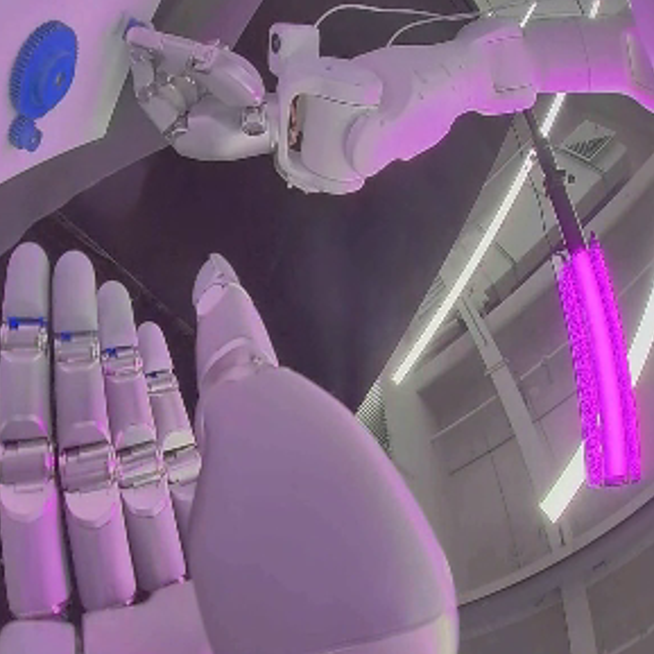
Find the depth of point (308, 261). Answer: 46.9 inches
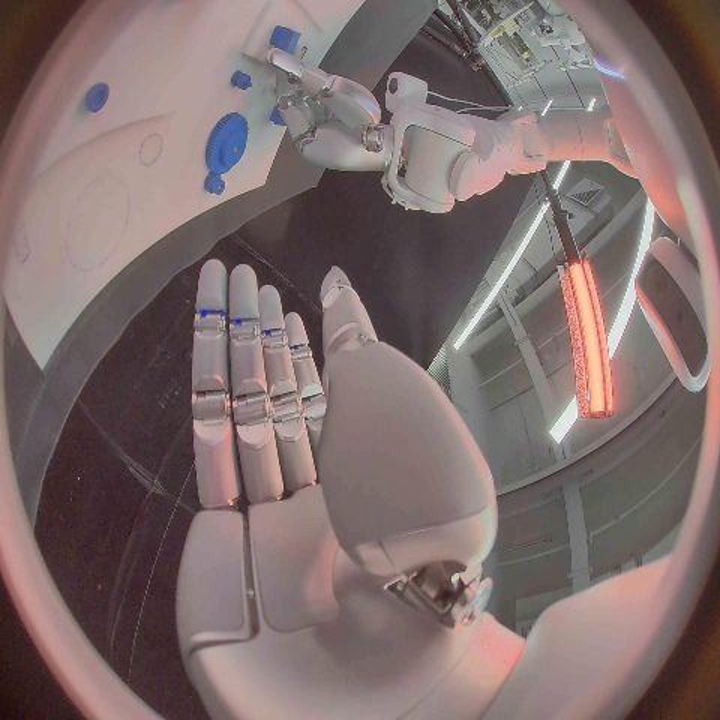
Find the depth of point (375, 215). Answer: 38.2 inches
